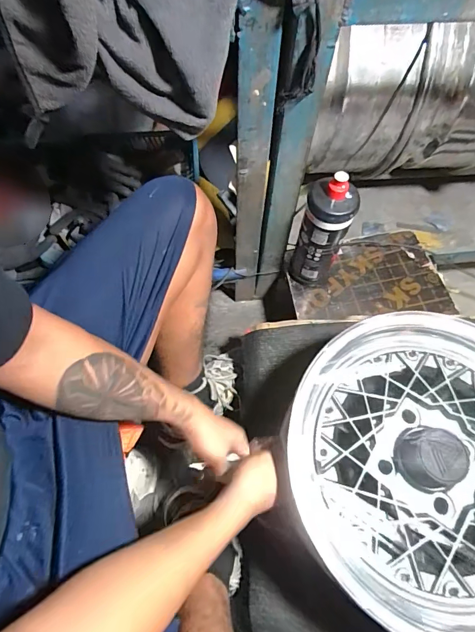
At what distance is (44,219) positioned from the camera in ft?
2.75

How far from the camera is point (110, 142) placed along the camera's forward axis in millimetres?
847

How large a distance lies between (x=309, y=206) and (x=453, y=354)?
307mm

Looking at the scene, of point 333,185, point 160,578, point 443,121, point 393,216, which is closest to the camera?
point 160,578

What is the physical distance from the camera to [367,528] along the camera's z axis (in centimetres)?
51.7

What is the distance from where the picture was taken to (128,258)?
0.52 metres

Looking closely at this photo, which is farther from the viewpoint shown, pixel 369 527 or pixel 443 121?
pixel 443 121

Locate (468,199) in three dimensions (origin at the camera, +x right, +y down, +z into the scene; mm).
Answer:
(669, -340, 1106)

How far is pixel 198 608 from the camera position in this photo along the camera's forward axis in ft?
1.80

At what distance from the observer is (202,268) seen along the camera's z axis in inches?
22.98

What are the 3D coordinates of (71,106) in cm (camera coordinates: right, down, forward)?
(-48.6, -61.7, 109.7)

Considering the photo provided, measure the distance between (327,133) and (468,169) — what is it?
0.40 meters

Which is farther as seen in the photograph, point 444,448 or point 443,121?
point 443,121

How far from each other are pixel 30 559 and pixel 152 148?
74.7 cm

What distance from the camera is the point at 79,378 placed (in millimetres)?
434

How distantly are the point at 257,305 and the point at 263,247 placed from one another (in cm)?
23.9

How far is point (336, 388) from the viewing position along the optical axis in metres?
0.58

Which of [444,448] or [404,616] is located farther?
[444,448]

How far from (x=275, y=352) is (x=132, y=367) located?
32.1 centimetres

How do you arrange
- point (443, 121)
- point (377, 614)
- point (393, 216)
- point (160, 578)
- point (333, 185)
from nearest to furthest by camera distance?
point (160, 578) < point (377, 614) < point (333, 185) < point (443, 121) < point (393, 216)

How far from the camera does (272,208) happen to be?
646 millimetres

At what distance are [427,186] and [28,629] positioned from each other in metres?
1.26

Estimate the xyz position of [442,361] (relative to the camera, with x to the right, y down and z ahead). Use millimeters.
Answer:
(309, 66, 604)
